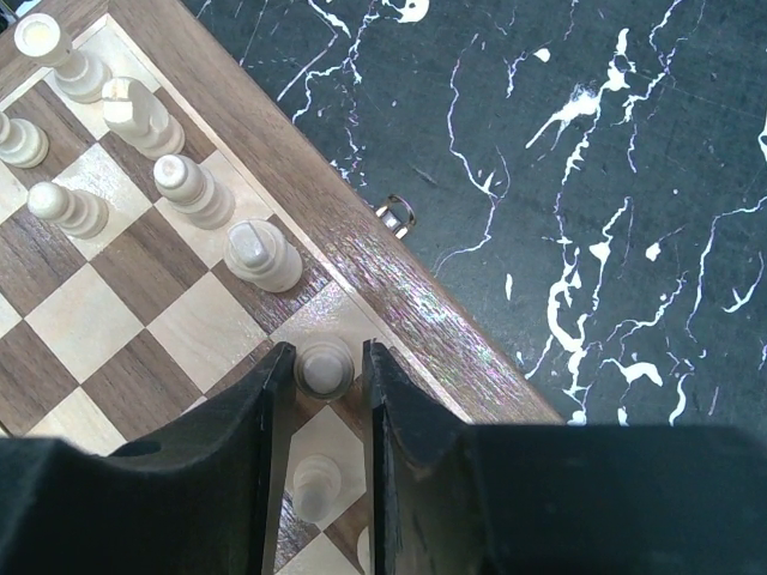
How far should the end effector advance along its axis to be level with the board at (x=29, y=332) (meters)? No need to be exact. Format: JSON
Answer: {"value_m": 0.02}
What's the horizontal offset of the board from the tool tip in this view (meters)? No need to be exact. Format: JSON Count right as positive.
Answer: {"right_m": -0.10}
